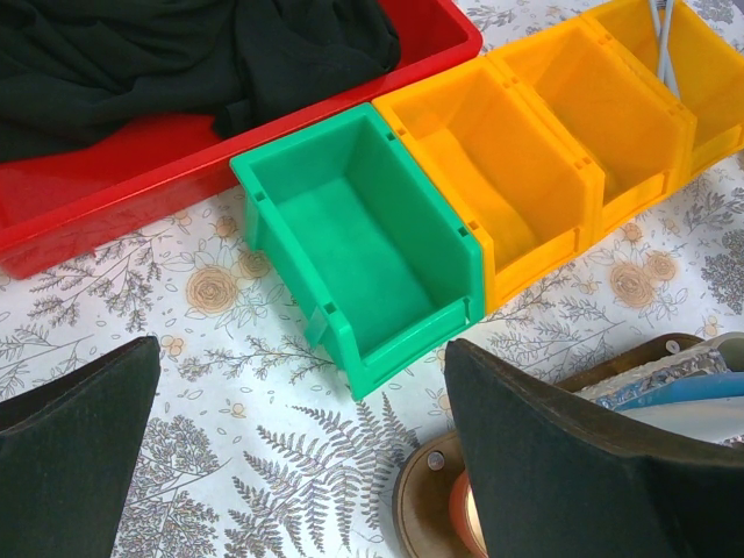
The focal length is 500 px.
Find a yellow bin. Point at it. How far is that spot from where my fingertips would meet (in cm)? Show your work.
Where the fingertips would meet: pixel (303, 347), depth ≈ 14.9 cm
Yellow bin: pixel (519, 180), depth ≈ 43.0 cm
Ahead = object depth - fingertip depth = 43.0 - 14.9 = 28.1 cm
Right of the fingertips ≈ 18.2 cm
Down from the fingertips ≈ -10.8 cm
Total distance = √(ahead² + right² + down²) = √(28.1² + 18.2² + (-10.8)²) = 35.2 cm
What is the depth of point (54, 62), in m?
0.38
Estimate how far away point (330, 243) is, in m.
0.41
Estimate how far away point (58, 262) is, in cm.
37.0
